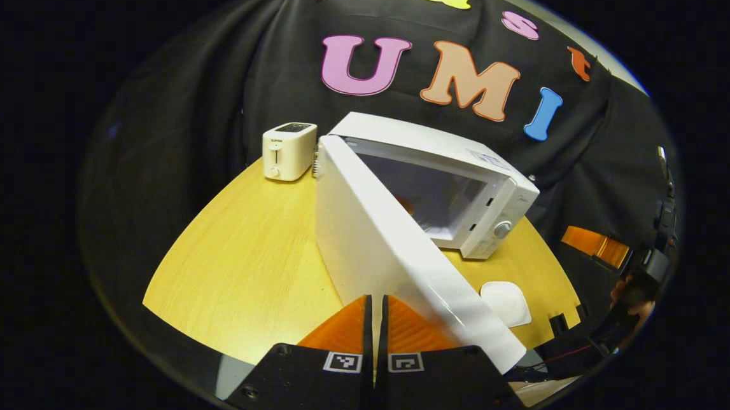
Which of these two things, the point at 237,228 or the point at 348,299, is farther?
the point at 237,228

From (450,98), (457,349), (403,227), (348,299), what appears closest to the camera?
(457,349)

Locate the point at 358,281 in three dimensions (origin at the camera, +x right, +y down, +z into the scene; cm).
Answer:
(-0.8, 9.5, 20.7)

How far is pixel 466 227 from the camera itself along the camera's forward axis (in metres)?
0.405

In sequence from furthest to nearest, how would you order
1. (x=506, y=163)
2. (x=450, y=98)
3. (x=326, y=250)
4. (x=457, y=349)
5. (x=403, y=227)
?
(x=450, y=98), (x=506, y=163), (x=326, y=250), (x=403, y=227), (x=457, y=349)

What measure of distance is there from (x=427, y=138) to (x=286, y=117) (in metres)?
0.600

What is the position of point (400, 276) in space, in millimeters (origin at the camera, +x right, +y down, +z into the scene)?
(24, 56, 132)

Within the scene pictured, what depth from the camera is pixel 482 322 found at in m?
0.086

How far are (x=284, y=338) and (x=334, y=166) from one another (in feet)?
0.960

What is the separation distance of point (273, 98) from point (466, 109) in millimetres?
733

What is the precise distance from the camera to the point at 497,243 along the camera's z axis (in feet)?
1.252

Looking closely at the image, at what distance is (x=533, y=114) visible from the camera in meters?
0.530

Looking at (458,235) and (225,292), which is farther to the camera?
(458,235)

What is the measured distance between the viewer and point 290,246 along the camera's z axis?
1.287ft

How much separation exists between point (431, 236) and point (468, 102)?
572 mm

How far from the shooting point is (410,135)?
362mm

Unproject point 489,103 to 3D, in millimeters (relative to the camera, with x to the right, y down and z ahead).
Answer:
(449, -439, 559)

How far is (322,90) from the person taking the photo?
0.644 meters

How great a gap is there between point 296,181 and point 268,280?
1.242 feet

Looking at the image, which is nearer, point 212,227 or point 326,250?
point 326,250

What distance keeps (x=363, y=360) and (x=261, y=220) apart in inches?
17.67

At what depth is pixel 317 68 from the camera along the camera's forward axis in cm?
58.5

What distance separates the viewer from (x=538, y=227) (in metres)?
0.823
